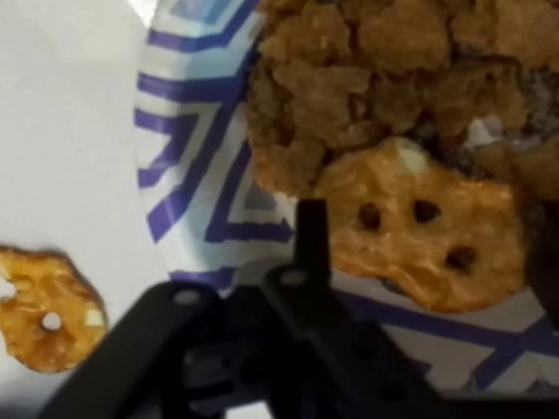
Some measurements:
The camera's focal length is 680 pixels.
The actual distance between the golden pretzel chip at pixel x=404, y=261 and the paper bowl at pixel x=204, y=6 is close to 7.8 cm.
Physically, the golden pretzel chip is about 5.4 cm in length.
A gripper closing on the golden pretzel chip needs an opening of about 3.4 cm.
